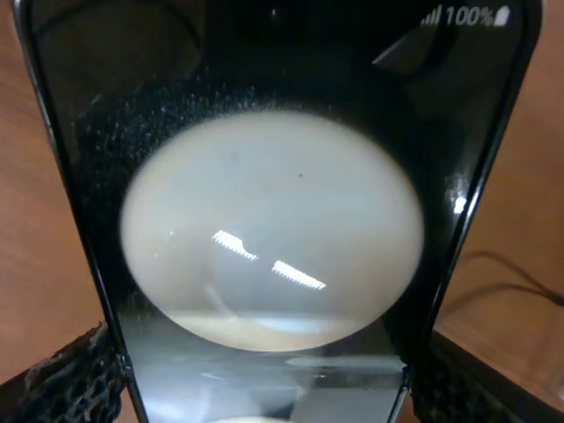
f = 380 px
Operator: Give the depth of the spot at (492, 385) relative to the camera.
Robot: around 0.067 m
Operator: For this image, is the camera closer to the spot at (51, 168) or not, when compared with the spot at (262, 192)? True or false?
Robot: false
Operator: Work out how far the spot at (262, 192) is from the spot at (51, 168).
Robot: around 0.306 m
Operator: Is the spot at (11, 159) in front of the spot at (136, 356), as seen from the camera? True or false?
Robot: false
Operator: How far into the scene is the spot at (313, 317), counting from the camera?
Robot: around 0.089 m
